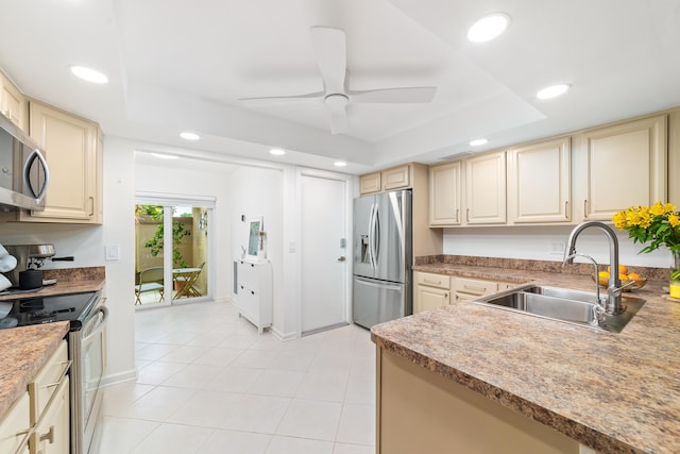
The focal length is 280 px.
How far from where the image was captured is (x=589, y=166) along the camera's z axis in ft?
7.43

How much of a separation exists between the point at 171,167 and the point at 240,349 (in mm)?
3297

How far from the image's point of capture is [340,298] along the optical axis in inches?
152

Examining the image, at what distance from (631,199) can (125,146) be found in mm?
4032

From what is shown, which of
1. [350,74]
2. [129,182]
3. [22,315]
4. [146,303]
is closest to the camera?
[22,315]

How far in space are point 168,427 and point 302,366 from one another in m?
1.12

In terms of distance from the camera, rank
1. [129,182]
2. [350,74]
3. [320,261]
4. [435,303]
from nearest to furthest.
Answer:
1. [350,74]
2. [129,182]
3. [435,303]
4. [320,261]

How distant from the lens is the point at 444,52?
1752mm

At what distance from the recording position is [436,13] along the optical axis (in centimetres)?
109

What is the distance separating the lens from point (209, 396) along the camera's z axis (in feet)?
7.09

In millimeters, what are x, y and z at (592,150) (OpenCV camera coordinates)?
(2022, -613, 2248)

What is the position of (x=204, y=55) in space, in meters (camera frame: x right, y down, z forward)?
(-0.87, -1.09, 1.79)

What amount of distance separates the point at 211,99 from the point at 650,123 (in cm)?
332

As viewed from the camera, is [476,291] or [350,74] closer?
[350,74]

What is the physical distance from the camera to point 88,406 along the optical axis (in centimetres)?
145

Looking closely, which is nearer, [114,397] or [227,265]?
[114,397]

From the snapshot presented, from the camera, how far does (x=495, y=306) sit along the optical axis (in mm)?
1346

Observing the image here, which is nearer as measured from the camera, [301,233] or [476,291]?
[476,291]

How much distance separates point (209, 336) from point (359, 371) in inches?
76.6

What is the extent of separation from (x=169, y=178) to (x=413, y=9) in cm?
475

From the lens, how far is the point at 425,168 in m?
3.38

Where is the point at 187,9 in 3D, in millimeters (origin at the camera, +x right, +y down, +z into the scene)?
(-773, -1104, 1422)

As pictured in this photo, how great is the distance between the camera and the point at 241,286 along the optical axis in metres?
4.08
